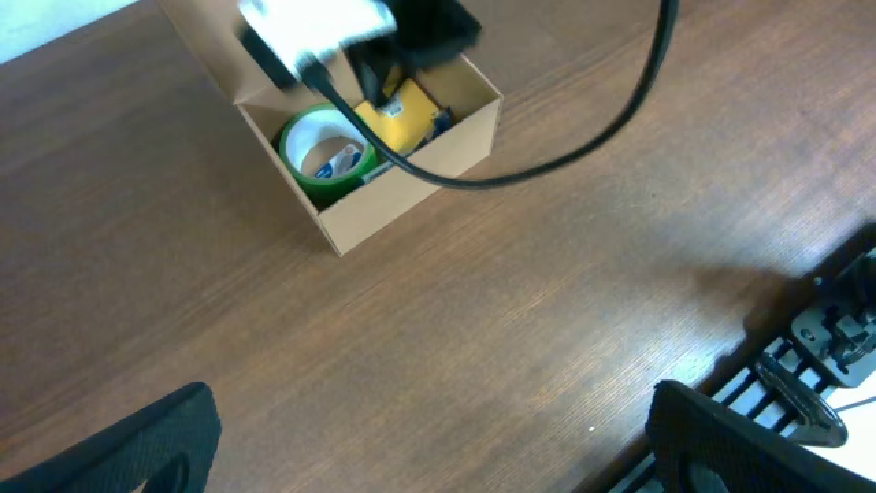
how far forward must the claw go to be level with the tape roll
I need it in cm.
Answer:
39 cm
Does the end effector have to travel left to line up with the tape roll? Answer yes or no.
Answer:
yes
